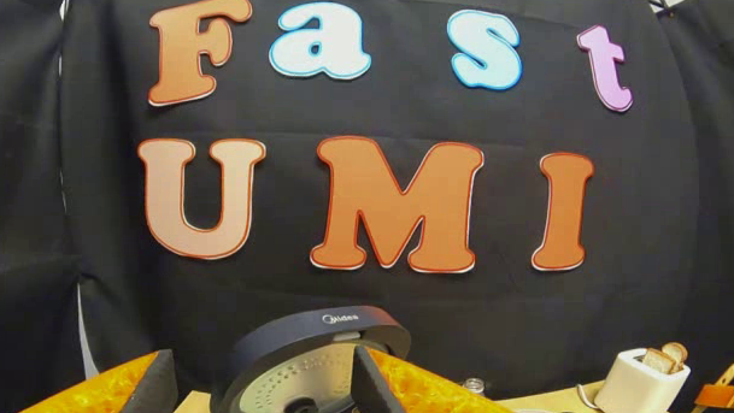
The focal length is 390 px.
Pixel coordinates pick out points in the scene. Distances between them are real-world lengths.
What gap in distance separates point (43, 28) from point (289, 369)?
1.097m

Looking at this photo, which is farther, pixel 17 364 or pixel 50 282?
pixel 50 282

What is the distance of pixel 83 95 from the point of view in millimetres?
756

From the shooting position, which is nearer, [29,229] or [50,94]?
[29,229]

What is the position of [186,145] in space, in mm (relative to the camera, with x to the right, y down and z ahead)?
(-401, -159, 785)

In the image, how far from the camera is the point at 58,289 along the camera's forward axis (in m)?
0.698

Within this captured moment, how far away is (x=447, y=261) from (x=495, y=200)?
0.616 ft

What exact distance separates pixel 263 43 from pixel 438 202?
0.567 m

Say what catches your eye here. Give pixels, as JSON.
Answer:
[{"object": "toaster", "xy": [640, 387]}]

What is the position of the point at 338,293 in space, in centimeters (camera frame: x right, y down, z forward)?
(-5.6, 21.3, 81.7)

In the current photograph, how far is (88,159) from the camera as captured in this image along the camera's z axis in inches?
30.46

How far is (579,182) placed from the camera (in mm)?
868

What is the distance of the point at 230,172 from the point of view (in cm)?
79.1

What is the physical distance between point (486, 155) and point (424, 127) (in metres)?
0.159

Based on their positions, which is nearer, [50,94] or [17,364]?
[17,364]

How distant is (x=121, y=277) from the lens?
82.8 centimetres

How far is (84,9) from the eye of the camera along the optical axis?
2.406 feet

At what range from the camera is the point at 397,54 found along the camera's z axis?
2.700 ft
